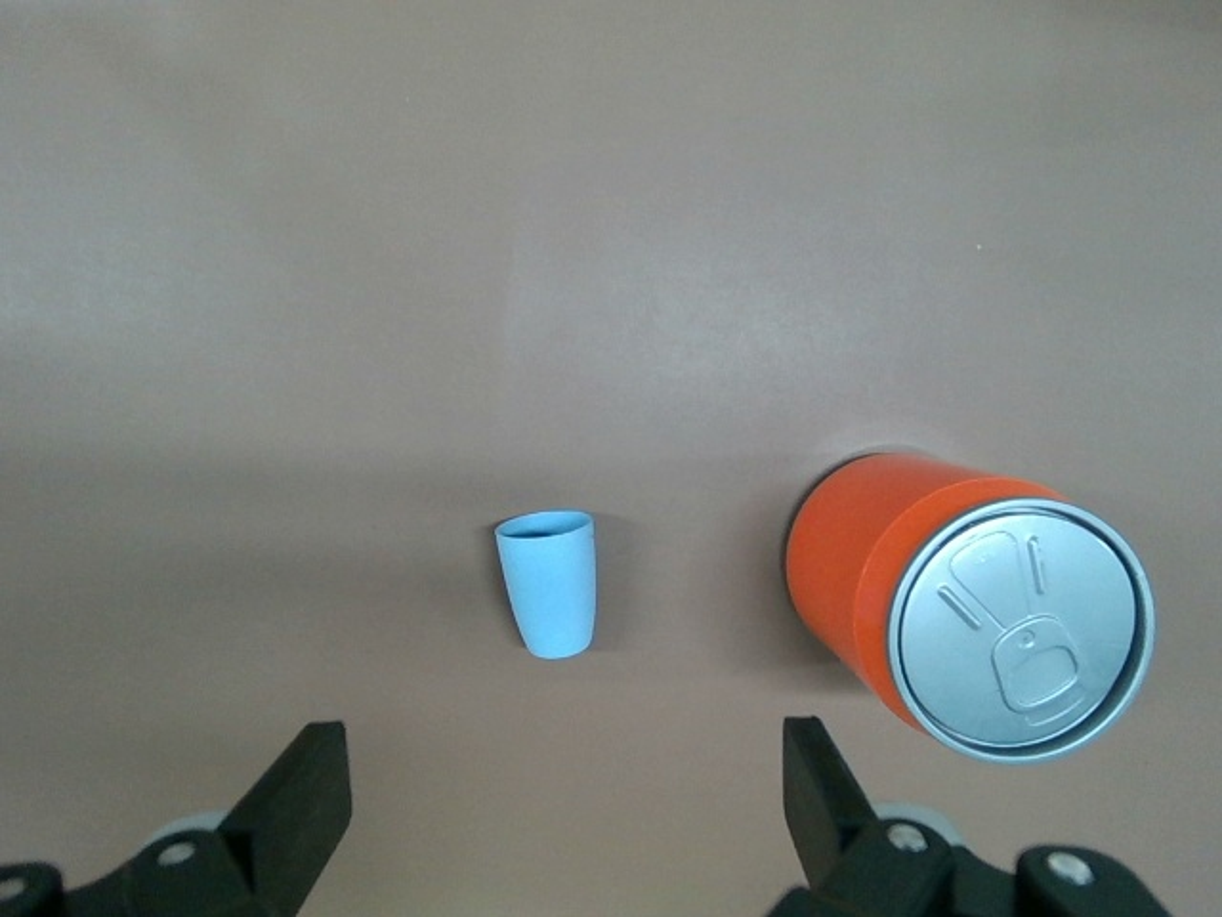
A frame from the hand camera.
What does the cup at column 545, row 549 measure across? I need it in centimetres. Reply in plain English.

Around 6.9cm across.

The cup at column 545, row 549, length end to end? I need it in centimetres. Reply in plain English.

Looks like 11.7cm.

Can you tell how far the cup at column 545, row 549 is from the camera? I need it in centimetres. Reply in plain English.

That's 56.2cm.

